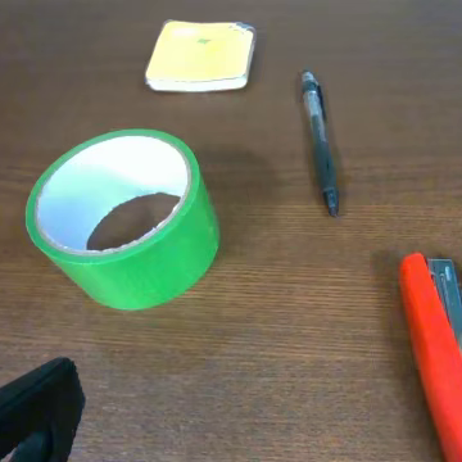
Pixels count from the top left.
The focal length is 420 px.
1. In the camera image, which way does the gripper travel when it goes straight from the green tape roll at (131,164) over to the dark pen at (311,90): right or left?
Right.
2. In a left-to-right mirrored copy of this picture, which half holds the green tape roll at (131,164): right or left?
Right.
3. Explaining to a person looking back at the camera: is the dark pen at (311,90) on their left or right relative to the yellow spiral notepad at (203,51)?
Left.
4. A horizontal line sweeps down the photo from the top edge. Which of the green tape roll at (131,164) or the dark pen at (311,90) does it touch first?
The dark pen.
5. Trimming the image upward from its lower edge, which of the dark pen at (311,90) or the green tape roll at (131,164) is the last to be trimmed off?
The dark pen.
